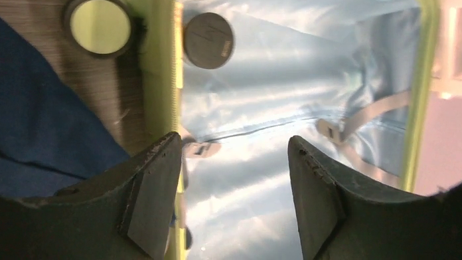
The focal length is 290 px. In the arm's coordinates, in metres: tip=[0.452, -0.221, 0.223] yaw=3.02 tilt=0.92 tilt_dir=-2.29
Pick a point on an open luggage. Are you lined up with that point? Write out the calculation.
Open luggage: pixel (162, 60)
Where the gripper would land if lowered vertically: (164, 110)
Error right in the picture ~ 0.003 m
Error up in the picture ~ 0.038 m
Picture right, in the arm's axes = (cos(yaw), sin(yaw)) = (cos(3.02), sin(3.02)) = (-0.993, 0.121)
Picture up, in the arm's axes = (-sin(yaw), cos(yaw)) = (-0.121, -0.993)
Move = error right * picture right + error up * picture up = 0.003 * (-0.993, 0.121) + 0.038 * (-0.121, -0.993) = (-0.008, -0.037) m
Target = tip + move = (0.452, -0.221) + (-0.008, -0.037) = (0.444, -0.258) m
Distance to move = sqrt((-0.008)**2 + (-0.037)**2) = 0.038 m
Lined up (within 0.02 m)? 0.038 >= 0.02, so no
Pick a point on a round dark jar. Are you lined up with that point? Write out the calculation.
Round dark jar: pixel (208, 40)
Where the gripper would land if lowered vertically: (164, 110)
Error right in the picture ~ 0.081 m
Error up in the picture ~ 0.058 m
Picture right, in the arm's axes = (cos(yaw), sin(yaw)) = (cos(3.02), sin(3.02)) = (-0.993, 0.121)
Picture up, in the arm's axes = (-sin(yaw), cos(yaw)) = (-0.121, -0.993)
Move = error right * picture right + error up * picture up = 0.081 * (-0.993, 0.121) + 0.058 * (-0.121, -0.993) = (-0.087, -0.048) m
Target = tip + move = (0.452, -0.221) + (-0.087, -0.048) = (0.365, -0.269) m
Distance to move = sqrt((-0.087)**2 + (-0.048)**2) = 0.099 m
Lined up (within 0.02 m)? 0.099 >= 0.02, so no
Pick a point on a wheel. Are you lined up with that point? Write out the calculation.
Wheel: pixel (98, 25)
Where the gripper would land if lowered vertically: (164, 110)
Error right in the picture ~ -0.032 m
Error up in the picture ~ 0.067 m
Picture right, in the arm's axes = (cos(yaw), sin(yaw)) = (cos(3.02), sin(3.02)) = (-0.993, 0.121)
Picture up, in the arm's axes = (-sin(yaw), cos(yaw)) = (-0.121, -0.993)
Move = error right * picture right + error up * picture up = -0.032 * (-0.993, 0.121) + 0.067 * (-0.121, -0.993) = (0.024, -0.070) m
Target = tip + move = (0.452, -0.221) + (0.024, -0.070) = (0.476, -0.291) m
Distance to move = sqrt(0.024**2 + (-0.070)**2) = 0.074 m
Lined up (within 0.02 m)? 0.074 >= 0.02, so no
